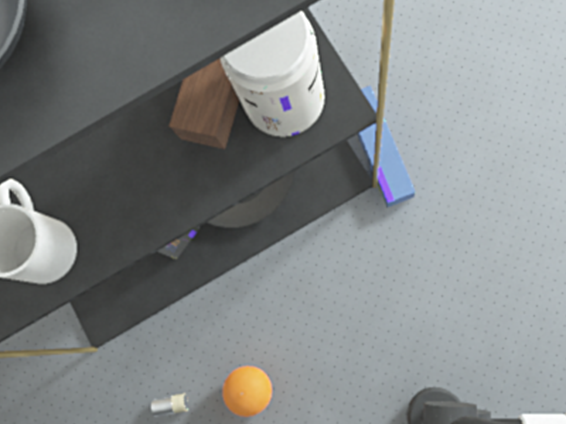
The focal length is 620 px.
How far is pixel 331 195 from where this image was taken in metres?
0.987

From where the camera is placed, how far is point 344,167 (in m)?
0.993

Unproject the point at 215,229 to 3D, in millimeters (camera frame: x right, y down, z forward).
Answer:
(-108, 29, 1000)

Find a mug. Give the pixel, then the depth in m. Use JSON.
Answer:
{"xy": [16, 239], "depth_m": 0.703}

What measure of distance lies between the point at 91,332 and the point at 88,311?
34 mm

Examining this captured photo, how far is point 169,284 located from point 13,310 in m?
0.320

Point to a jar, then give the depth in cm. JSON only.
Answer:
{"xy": [279, 78], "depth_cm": 54.9}

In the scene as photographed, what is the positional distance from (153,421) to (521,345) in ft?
1.892

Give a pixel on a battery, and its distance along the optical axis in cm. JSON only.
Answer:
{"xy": [170, 404], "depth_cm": 93.8}

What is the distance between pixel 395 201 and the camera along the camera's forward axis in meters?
0.954

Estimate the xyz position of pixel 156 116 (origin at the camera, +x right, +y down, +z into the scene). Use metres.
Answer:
(-0.145, -0.110, 0.718)

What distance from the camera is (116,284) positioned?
1.003m

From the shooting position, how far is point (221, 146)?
0.691 meters

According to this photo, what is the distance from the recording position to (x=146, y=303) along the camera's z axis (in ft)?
3.250

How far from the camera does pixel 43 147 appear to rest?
1.278ft

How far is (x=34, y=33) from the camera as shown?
0.406m
